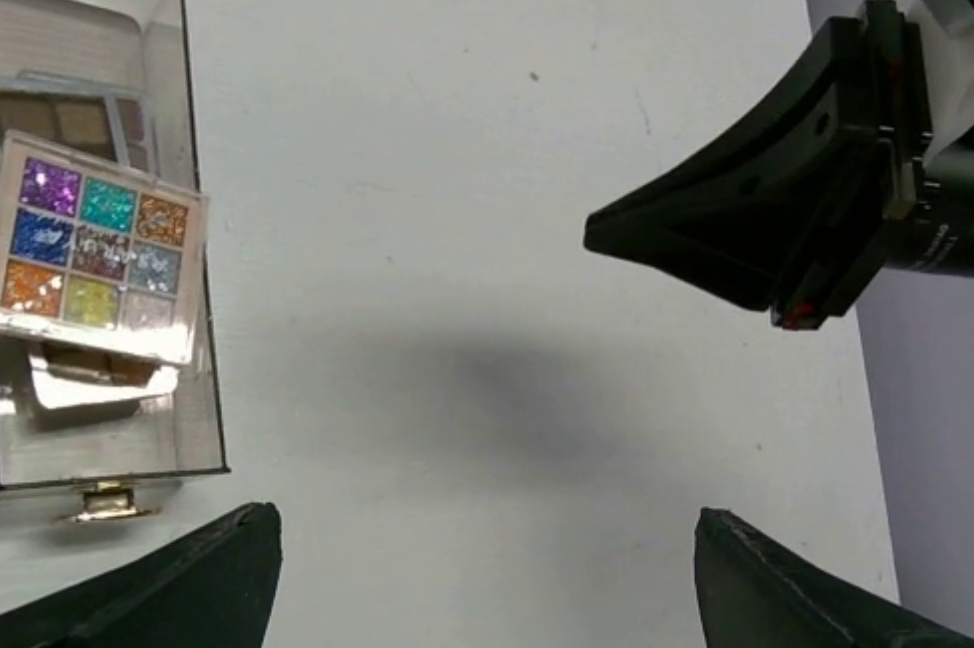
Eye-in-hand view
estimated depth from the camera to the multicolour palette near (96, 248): 0.284 meters
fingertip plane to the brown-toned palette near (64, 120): 0.214 meters
